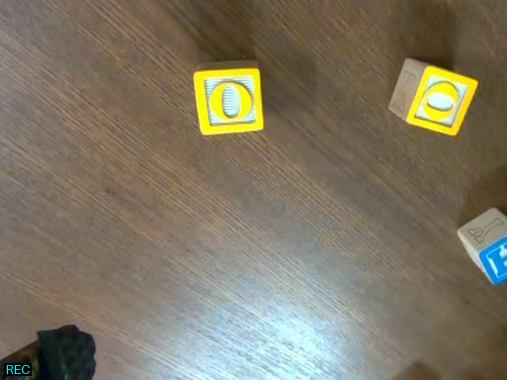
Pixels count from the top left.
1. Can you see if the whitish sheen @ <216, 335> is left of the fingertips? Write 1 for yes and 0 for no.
1
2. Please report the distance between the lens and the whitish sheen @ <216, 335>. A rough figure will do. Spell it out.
thirty centimetres
